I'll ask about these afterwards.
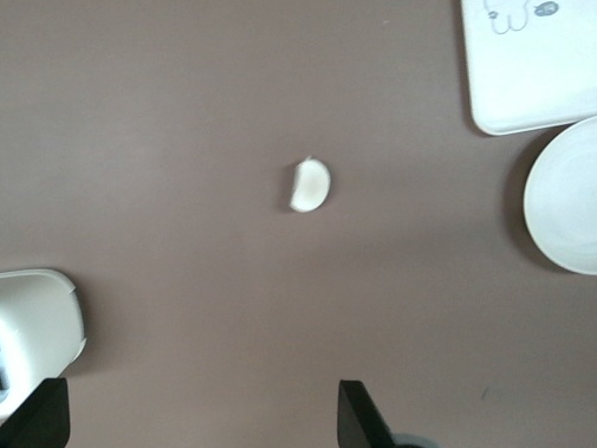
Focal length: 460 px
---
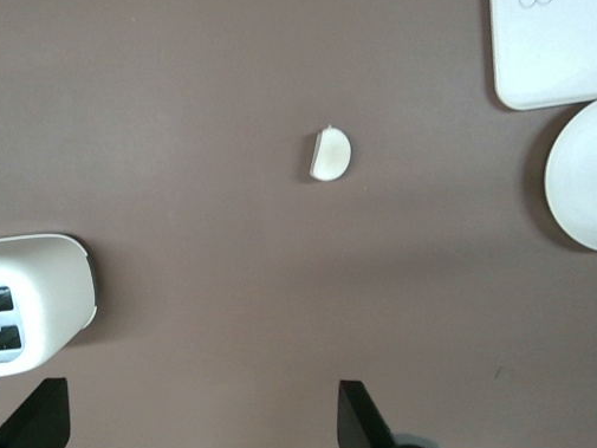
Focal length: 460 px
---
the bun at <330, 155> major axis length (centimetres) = 6.4
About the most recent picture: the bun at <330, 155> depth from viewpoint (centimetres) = 56.2
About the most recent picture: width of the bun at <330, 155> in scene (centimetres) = 4.5
